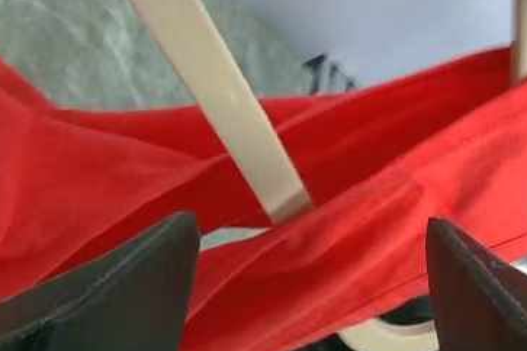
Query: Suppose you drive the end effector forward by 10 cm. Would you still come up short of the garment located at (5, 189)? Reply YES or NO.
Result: NO
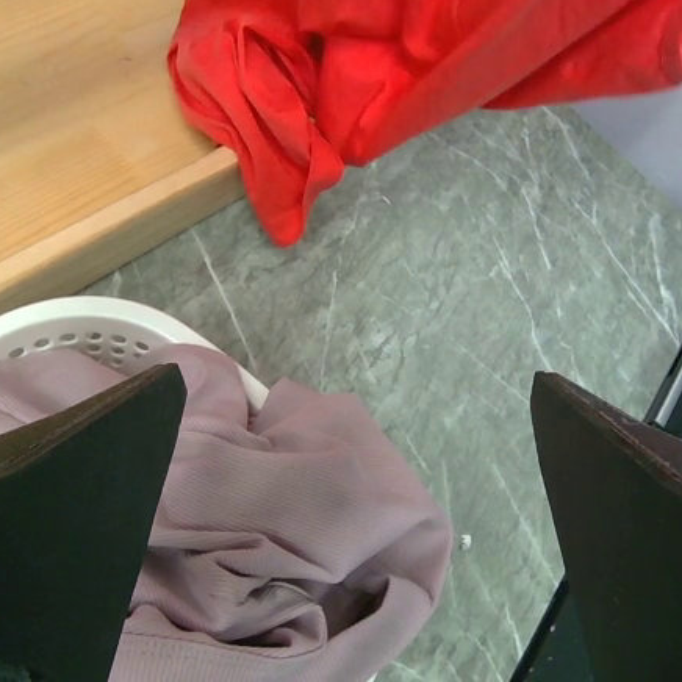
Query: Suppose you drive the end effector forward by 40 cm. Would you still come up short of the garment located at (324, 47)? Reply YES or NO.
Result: NO
